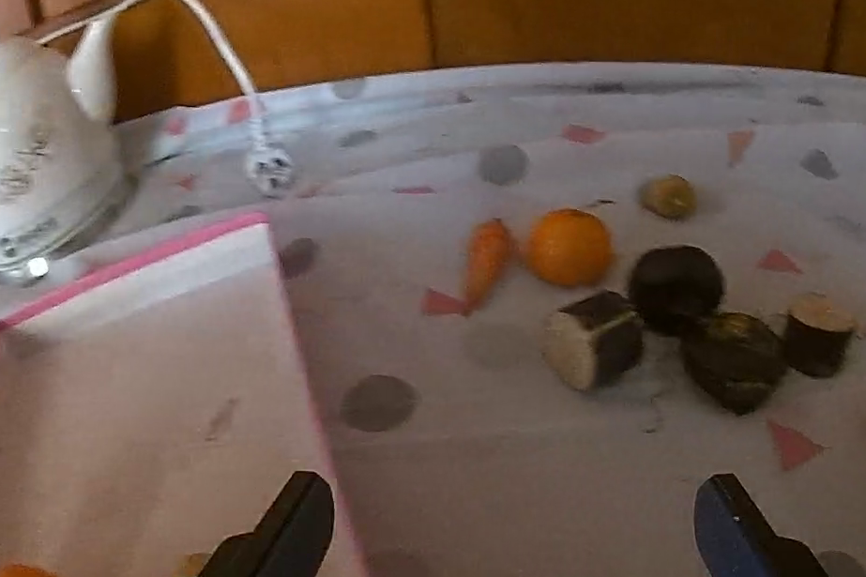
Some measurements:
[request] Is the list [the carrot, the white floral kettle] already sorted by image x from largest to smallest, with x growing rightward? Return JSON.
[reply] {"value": "yes"}
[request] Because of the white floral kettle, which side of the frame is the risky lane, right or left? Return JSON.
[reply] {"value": "left"}
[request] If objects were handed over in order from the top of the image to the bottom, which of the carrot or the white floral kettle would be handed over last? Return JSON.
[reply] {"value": "the carrot"}
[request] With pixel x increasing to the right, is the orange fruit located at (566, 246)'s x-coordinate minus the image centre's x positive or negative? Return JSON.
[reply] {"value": "positive"}
